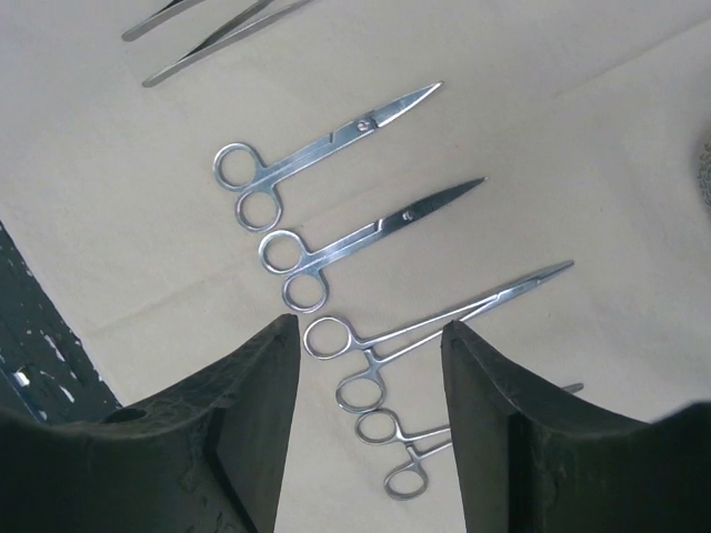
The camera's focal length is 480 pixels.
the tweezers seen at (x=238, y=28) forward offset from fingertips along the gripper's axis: 7 in
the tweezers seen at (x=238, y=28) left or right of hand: Left
